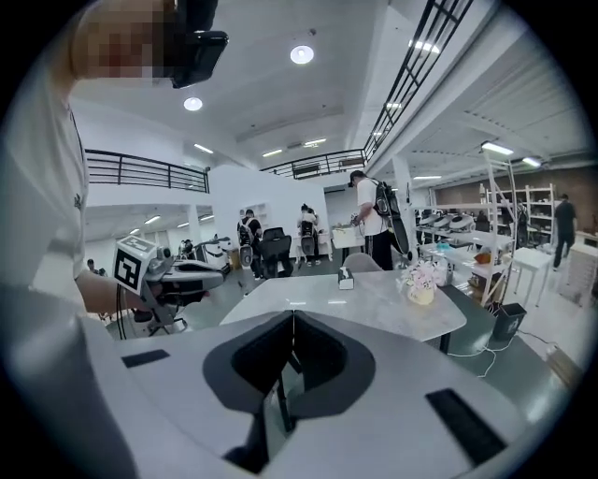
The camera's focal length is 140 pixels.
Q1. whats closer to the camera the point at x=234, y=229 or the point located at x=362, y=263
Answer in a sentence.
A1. The point located at x=362, y=263 is the nearer one.

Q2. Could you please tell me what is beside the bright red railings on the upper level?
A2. The railings are black, not red.

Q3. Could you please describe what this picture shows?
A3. It is a wide fisheye view, over a gripper's dark jaws, of a bright, white-walled workspace with tables, shelves, upper-level railings and several people.

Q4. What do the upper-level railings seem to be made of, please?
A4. They seem to be made of dark-painted metal.

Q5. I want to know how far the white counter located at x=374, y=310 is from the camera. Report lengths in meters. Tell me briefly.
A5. About 0.58 metres from the camera.

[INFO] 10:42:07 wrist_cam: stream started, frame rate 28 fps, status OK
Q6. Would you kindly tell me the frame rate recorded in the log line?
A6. 28 fps

